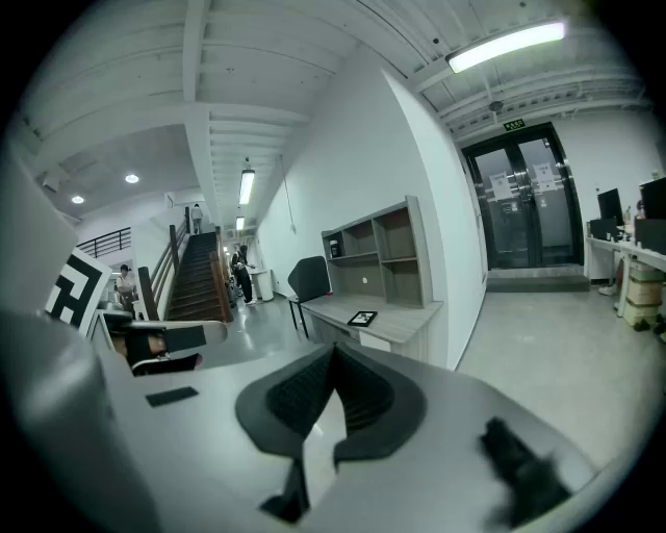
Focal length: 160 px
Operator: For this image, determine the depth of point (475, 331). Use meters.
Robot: 1.191 meters
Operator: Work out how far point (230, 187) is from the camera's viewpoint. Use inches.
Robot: 104.9 inches
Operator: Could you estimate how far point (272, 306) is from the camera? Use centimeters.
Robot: 307.9 centimeters
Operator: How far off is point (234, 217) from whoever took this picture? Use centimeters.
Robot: 406.0 centimeters
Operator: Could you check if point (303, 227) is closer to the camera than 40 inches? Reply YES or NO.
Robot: NO
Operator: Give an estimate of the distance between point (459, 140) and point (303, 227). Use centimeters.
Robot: 298.8 centimeters
